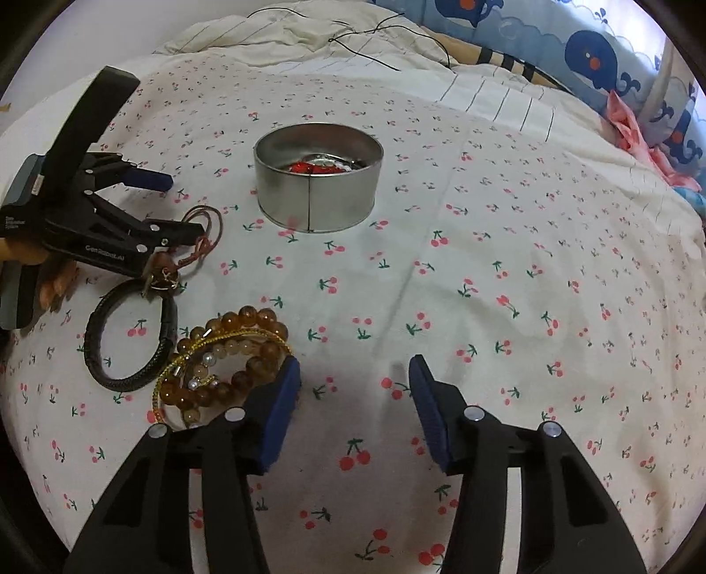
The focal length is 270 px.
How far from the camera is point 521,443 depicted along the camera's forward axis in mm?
62

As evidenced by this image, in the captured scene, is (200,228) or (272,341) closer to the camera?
(272,341)

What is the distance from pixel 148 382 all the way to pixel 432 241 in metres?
0.208

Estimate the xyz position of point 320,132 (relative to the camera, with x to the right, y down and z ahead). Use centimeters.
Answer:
(-3.1, -14.9, 21.3)

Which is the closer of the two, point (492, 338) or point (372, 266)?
point (492, 338)

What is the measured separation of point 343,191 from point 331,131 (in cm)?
9.1

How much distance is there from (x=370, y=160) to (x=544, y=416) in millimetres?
230

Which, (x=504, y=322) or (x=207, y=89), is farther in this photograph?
(x=207, y=89)

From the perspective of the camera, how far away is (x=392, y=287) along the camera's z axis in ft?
0.531

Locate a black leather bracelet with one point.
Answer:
(133, 340)

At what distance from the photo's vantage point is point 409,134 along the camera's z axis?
0.282 metres

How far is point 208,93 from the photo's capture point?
14.05 inches

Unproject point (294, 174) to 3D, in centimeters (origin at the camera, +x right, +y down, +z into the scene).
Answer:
(-3.7, -7.6, 15.5)

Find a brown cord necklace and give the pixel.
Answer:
(208, 230)

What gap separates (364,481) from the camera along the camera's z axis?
0.104 m

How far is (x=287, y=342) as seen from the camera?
144 mm

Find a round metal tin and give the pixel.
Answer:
(317, 181)

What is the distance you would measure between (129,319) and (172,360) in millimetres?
57

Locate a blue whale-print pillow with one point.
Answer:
[596, 58]

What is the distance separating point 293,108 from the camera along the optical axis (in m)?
0.300

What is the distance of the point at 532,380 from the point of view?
0.134m
